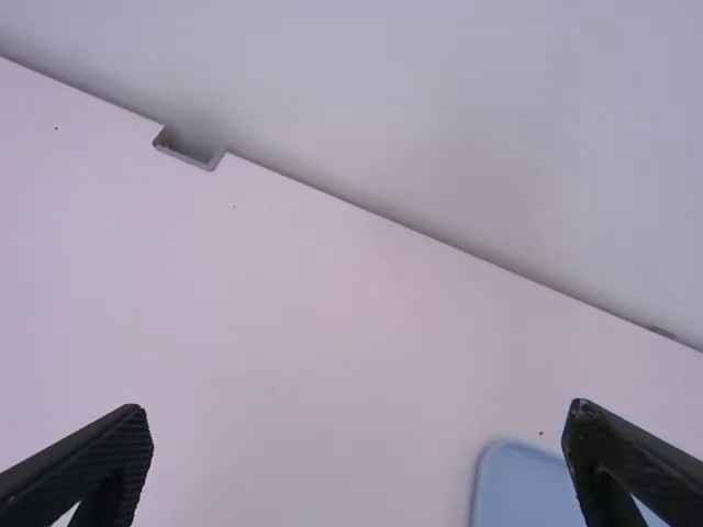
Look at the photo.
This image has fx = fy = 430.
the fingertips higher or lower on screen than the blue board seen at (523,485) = higher
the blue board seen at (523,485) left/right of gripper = right
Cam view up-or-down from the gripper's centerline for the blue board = down
